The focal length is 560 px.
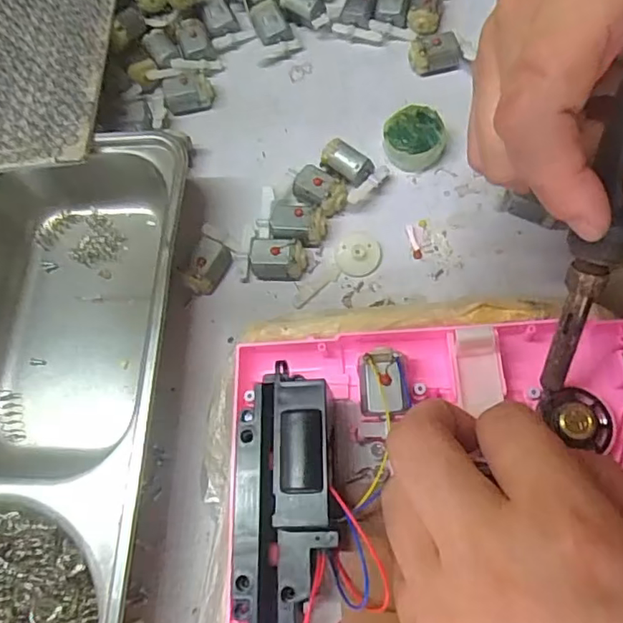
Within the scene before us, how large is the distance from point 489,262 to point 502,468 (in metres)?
0.143

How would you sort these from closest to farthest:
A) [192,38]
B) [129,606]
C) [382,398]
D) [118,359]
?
[382,398], [129,606], [118,359], [192,38]

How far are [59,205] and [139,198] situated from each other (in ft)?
0.159

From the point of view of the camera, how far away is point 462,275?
28.6cm

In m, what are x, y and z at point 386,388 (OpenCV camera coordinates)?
(0.029, 0.030, 0.220)

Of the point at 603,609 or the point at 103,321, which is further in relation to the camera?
the point at 103,321

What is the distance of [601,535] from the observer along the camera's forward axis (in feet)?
0.465

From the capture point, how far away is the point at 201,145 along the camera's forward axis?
32.9 cm

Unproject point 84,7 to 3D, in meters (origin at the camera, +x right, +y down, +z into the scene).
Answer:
(-0.129, -0.173, 0.317)

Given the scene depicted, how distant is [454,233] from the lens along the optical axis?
29.3cm

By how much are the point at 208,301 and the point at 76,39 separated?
6.36 inches

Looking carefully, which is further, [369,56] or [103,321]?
[369,56]

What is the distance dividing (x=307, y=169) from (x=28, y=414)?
186 millimetres

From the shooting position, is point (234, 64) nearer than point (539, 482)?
No

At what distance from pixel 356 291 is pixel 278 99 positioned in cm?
13.6

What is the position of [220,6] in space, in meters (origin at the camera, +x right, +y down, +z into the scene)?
(-0.056, -0.188, 0.344)

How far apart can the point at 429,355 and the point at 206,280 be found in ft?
0.389

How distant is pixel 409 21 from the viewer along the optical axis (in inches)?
13.28

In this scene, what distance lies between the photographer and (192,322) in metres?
0.291

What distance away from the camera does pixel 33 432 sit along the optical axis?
10.55 inches

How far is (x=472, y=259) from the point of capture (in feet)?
0.944

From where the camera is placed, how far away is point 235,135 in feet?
1.083

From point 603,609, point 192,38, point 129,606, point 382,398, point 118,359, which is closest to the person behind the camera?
point 603,609
